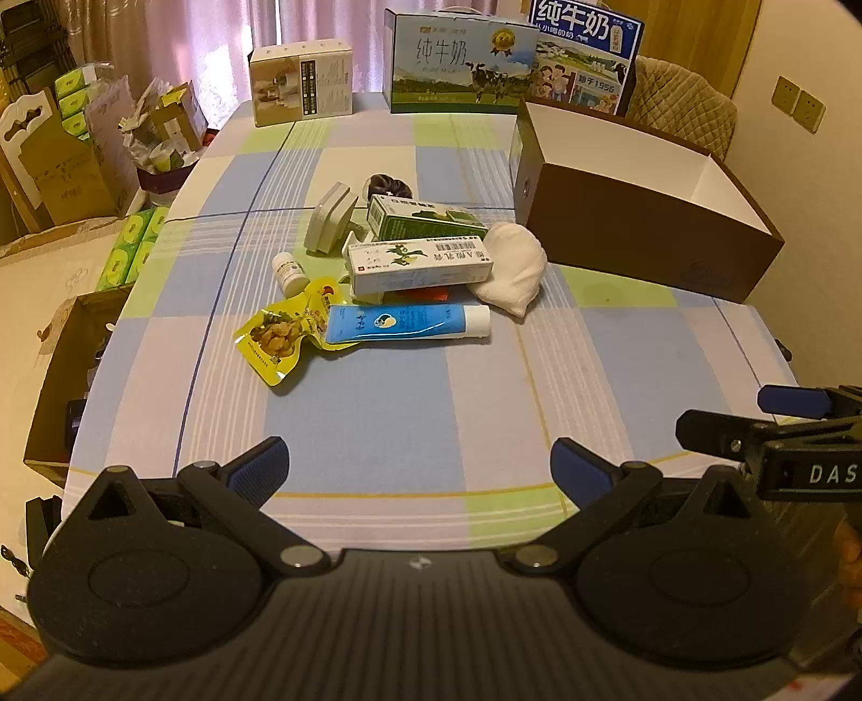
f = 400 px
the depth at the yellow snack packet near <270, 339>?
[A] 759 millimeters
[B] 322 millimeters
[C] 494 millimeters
[B]
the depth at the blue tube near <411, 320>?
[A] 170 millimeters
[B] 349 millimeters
[B]
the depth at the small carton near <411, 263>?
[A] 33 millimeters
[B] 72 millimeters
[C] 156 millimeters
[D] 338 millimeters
[D]
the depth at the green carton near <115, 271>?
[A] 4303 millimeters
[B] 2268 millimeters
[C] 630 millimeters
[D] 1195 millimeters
[C]
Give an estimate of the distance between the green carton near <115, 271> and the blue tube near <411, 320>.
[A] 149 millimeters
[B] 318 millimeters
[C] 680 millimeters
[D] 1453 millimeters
[C]
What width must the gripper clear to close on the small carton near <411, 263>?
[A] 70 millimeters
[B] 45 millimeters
[B]
